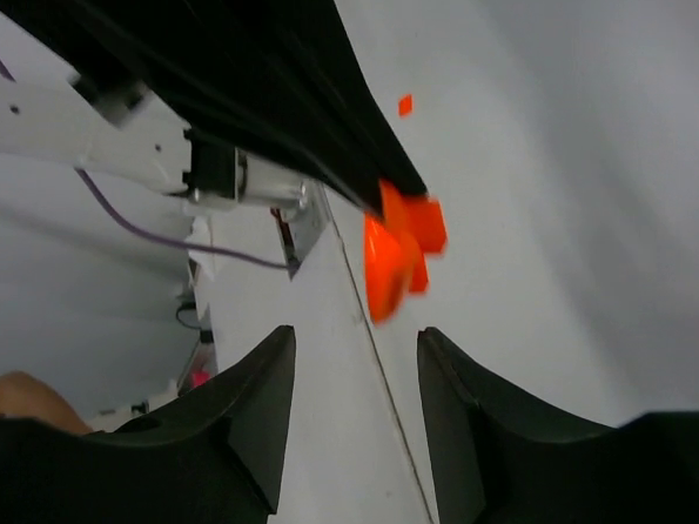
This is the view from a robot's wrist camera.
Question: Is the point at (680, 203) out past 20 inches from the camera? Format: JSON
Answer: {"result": false}

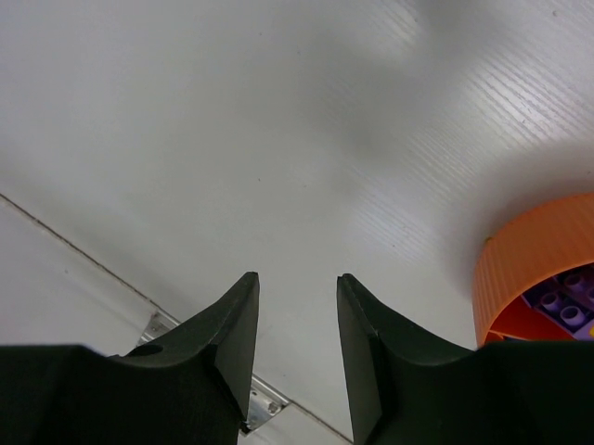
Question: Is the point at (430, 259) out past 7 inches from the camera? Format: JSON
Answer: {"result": true}

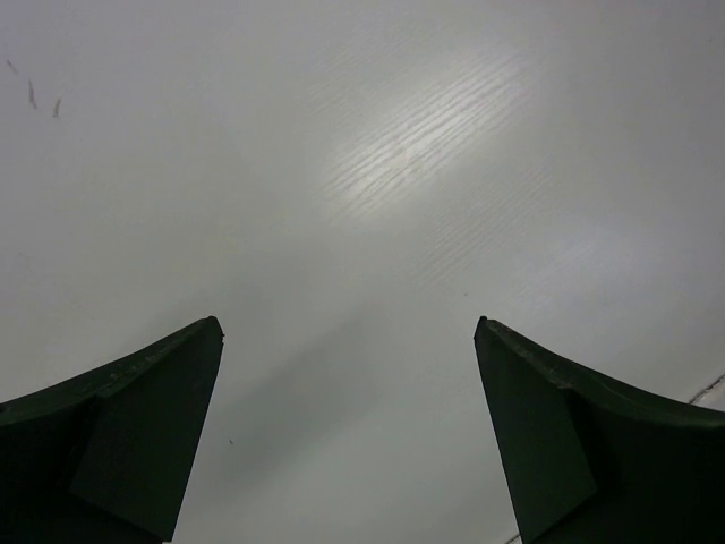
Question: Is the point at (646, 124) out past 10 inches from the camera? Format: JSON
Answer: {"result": true}

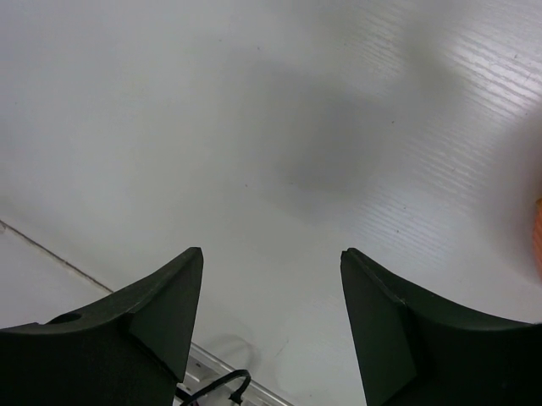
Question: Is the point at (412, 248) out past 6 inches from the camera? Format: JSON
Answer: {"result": true}

